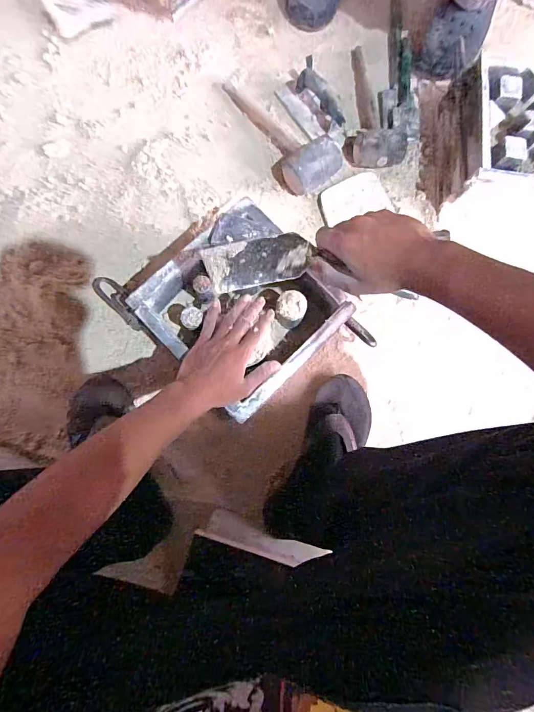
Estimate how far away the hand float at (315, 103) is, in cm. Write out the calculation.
Endpoints: (300, 72), (343, 141)
True size ≈ 15.6 cm
Size in pixels = √((343 − 300)² + (141 − 72)²) = 81 px
Focal length ≈ 380 px
Depth = focal length × true size ÷ size in pixels = 380 × 15.6 ÷ 81 = 73.2 cm
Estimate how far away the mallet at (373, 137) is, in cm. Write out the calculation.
Endpoints: (359, 47), (350, 164)
True size ≈ 22.3 cm
Size in pixels = √((359 − 350)² + (164 − 47)²) = 117 px
Depth = focal length × true size ÷ size in pixels = 380 × 22.3 ÷ 117 = 72.4 cm
